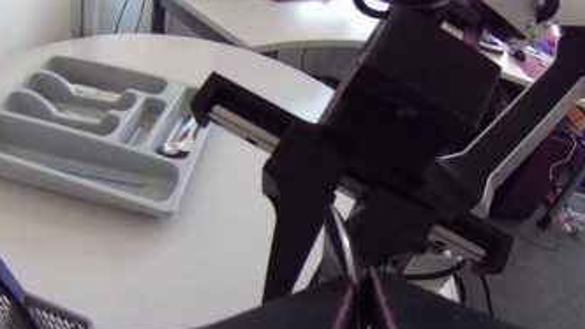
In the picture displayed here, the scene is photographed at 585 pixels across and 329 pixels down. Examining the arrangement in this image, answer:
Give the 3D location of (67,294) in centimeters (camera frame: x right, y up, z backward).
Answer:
(-25.2, -13.7, -37.3)

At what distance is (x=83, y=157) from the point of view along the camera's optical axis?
1.693 feet

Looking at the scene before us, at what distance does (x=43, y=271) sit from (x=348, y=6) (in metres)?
1.325

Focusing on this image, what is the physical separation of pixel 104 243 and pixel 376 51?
0.425 metres

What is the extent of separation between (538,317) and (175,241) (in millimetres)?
1462

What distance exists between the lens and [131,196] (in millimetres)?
452

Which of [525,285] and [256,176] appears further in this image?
[525,285]

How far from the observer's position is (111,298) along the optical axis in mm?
384

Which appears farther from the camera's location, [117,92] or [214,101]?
[117,92]

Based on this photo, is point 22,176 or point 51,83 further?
point 51,83

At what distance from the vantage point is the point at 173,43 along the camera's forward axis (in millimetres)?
874

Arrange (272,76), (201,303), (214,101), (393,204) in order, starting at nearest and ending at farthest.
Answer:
(393,204)
(214,101)
(201,303)
(272,76)

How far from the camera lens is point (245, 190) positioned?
1.804 feet

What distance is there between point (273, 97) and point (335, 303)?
70.3cm

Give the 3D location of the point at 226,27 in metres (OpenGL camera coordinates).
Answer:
(-0.182, 0.358, -1.002)

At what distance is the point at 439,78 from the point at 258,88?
0.680 meters

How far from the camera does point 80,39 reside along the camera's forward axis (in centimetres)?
82.0

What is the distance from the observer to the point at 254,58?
2.878 ft

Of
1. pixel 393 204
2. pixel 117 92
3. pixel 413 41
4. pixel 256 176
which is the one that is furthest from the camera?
pixel 117 92

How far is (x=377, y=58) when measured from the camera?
118 mm

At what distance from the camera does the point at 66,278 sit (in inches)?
15.23

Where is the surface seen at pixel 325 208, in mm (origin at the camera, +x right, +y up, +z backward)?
(12, -17, -152)

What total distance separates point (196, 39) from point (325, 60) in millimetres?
1224
